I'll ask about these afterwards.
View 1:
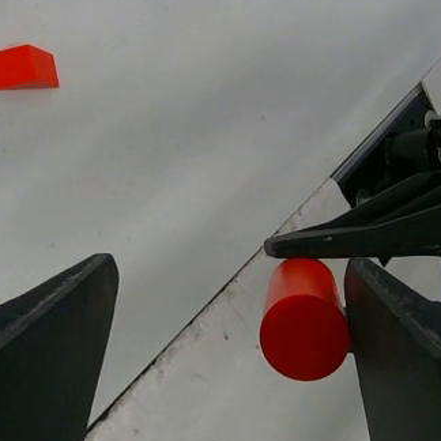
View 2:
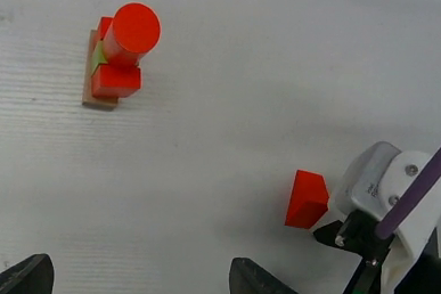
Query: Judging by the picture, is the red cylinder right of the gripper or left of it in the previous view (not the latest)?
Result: right
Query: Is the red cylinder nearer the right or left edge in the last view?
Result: left
